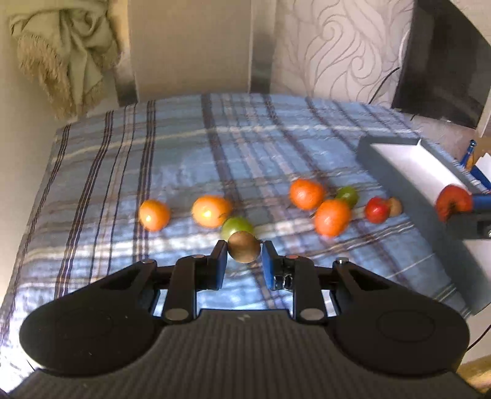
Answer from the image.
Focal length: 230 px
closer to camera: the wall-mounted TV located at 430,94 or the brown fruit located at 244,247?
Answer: the brown fruit
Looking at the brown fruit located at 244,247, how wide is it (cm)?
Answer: 2.2cm
